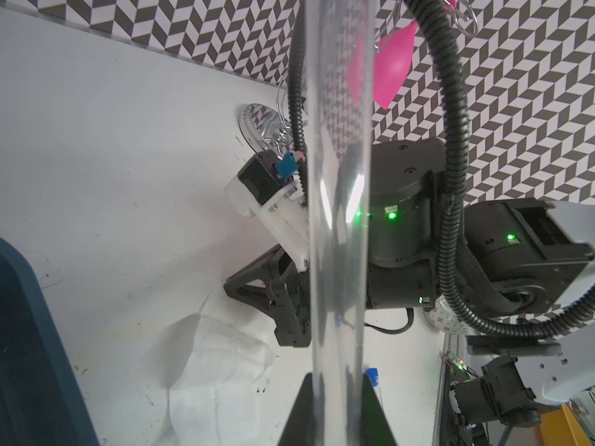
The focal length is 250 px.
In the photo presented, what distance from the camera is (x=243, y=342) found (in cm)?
25.6

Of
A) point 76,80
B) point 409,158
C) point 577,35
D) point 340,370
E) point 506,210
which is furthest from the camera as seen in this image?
point 577,35

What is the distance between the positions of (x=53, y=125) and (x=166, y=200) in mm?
111

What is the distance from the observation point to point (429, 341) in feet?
1.567

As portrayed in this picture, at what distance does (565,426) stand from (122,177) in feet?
3.162

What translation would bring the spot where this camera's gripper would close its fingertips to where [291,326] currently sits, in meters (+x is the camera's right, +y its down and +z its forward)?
(-0.014, 0.024, 0.109)

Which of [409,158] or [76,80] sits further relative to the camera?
[76,80]

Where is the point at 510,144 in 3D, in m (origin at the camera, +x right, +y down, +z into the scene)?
(0.468, -0.163, 0.510)

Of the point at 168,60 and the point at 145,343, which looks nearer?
the point at 145,343

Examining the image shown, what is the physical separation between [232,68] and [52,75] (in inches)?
13.17

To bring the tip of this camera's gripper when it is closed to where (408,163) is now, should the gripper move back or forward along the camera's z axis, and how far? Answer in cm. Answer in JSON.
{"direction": "forward", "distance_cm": 5.4}

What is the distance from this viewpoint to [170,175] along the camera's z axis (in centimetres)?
31.5

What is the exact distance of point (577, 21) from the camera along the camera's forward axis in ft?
1.365

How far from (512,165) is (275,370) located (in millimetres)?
624

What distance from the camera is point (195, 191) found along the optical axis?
12.79 inches

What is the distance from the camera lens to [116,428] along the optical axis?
0.575ft

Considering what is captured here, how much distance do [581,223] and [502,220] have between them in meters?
0.048

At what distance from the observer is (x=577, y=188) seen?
46.2cm

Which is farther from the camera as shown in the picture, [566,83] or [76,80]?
[566,83]

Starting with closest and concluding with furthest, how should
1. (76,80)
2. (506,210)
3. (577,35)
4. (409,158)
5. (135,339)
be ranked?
(409,158) → (506,210) → (135,339) → (76,80) → (577,35)

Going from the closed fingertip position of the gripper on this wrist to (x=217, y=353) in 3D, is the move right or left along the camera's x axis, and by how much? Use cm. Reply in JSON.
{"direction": "left", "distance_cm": 8.3}

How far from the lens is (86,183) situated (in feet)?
0.838

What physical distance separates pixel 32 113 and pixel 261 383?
319mm

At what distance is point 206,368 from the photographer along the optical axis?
0.224m

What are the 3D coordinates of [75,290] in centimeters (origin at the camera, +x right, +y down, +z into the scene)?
(-16.6, 4.9, 20.6)

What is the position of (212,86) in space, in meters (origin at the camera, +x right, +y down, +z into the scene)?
(-0.145, -0.224, 0.471)

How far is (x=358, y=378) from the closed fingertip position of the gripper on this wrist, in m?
0.034
